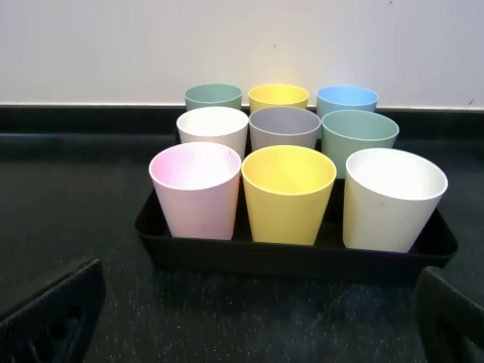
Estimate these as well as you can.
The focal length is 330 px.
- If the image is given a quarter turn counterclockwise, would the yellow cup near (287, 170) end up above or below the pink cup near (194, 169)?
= above
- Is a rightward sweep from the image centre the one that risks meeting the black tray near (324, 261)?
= yes
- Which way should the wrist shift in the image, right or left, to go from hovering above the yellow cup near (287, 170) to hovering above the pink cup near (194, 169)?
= left
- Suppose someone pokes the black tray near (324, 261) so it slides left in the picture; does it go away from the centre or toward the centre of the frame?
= toward the centre
